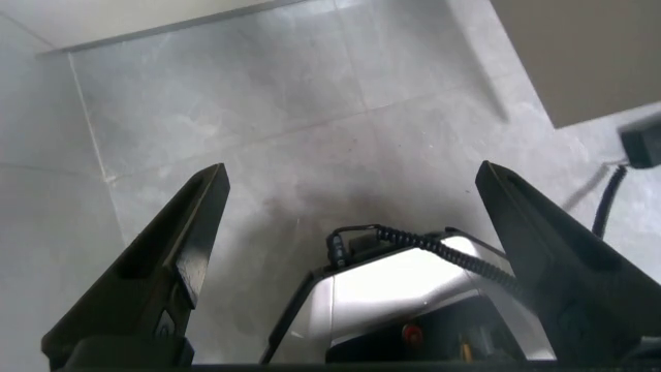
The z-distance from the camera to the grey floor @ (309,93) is 72 cm.
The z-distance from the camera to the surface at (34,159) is 47 cm.
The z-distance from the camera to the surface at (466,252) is 48 cm.
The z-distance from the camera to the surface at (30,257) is 43 cm.
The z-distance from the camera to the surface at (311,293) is 45 cm.
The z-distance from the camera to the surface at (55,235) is 48 cm.
